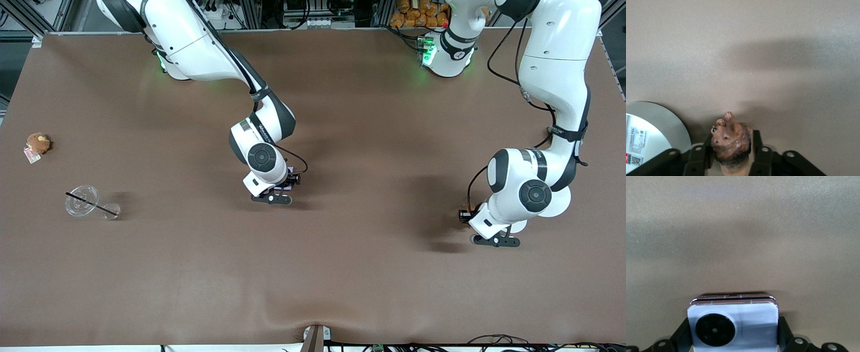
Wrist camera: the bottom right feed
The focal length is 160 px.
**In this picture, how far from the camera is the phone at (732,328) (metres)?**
0.129 metres

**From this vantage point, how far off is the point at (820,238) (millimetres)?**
129 millimetres

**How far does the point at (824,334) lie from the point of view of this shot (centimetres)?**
15.6 centimetres

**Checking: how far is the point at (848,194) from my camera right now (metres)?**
0.119 metres

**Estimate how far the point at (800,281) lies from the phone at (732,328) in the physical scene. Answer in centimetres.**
6.9 centimetres

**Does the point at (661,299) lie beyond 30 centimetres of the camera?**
no

